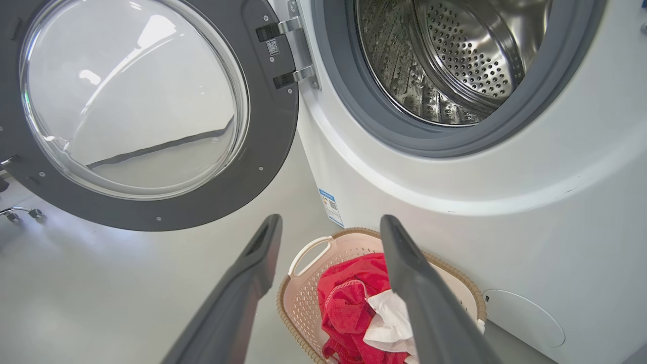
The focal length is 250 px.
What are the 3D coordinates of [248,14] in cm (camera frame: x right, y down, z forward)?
(-10.8, -24.2, 35.0)

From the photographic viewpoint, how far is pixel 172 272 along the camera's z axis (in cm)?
70.4

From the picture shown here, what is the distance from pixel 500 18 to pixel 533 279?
1.463ft

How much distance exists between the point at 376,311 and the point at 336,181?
264 mm

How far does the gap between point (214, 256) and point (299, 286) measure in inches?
14.81

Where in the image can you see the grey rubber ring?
[338, 76]

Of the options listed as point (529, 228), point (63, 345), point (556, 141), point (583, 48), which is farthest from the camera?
point (63, 345)

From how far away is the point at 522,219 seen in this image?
9.99 inches

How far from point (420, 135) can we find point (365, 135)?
0.094 m

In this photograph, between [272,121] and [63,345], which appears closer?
[272,121]

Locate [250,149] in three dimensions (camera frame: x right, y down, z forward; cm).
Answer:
(-12.8, -5.7, 43.5)

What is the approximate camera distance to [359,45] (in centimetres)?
39.8

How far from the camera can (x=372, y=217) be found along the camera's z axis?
492 millimetres

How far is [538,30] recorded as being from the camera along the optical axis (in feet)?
1.290

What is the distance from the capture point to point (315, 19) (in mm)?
354

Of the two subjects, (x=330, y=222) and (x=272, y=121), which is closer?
(x=272, y=121)

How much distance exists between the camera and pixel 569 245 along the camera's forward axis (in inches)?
8.97

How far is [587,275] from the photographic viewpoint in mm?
227
